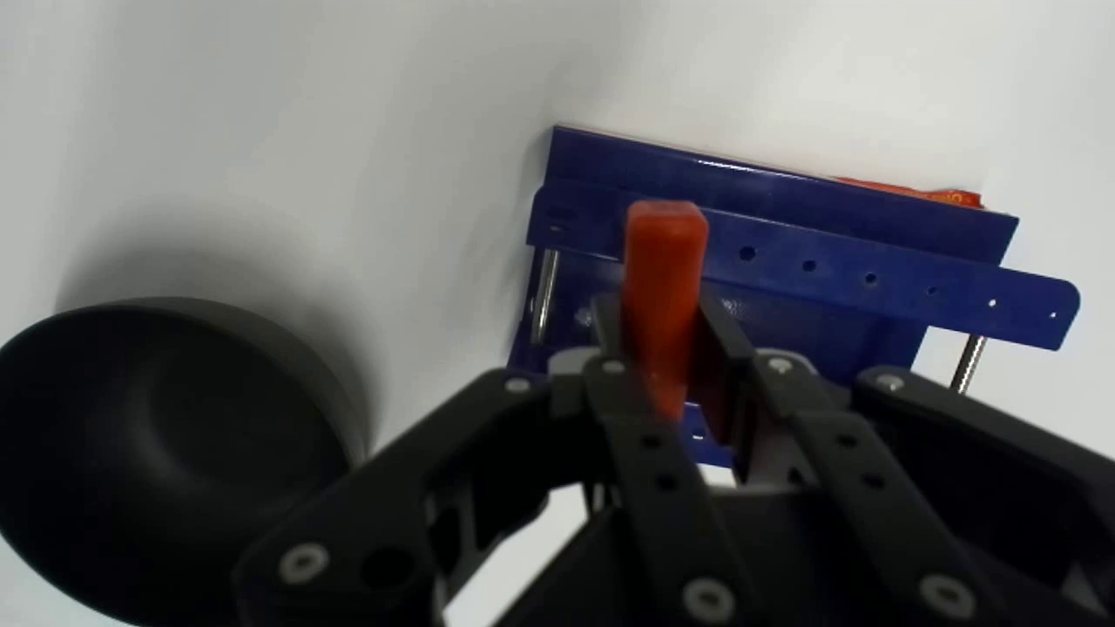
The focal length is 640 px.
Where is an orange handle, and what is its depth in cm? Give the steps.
Position in the image: (665, 269)
Endpoints: (622, 306), (696, 313)
Apparent size = sqrt((696 - 622)**2 + (313 - 306)**2) = 74 px
True size ~ 1.7 cm
Depth = focal length * true size / apparent size = 640 * 1.7 / 74 = 14.7 cm
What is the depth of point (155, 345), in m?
0.34
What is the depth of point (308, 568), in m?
0.08
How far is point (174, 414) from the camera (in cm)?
36.3
